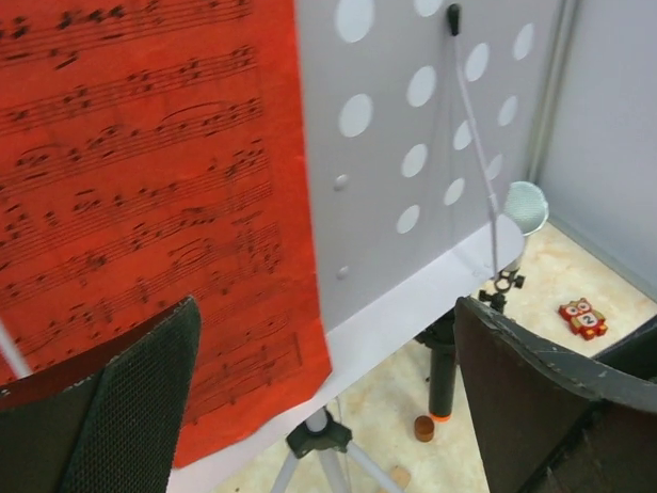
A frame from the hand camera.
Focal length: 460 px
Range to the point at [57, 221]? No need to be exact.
146 millimeters

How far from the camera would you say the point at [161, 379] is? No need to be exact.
112 millimeters

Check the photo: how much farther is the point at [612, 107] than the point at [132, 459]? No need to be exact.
710 millimeters

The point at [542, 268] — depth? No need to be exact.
887 millimeters

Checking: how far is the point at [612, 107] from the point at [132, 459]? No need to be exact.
938 millimeters

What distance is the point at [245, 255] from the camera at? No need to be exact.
201 millimeters

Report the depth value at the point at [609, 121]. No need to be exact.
822 millimeters

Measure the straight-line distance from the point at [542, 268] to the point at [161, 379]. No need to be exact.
898 millimeters

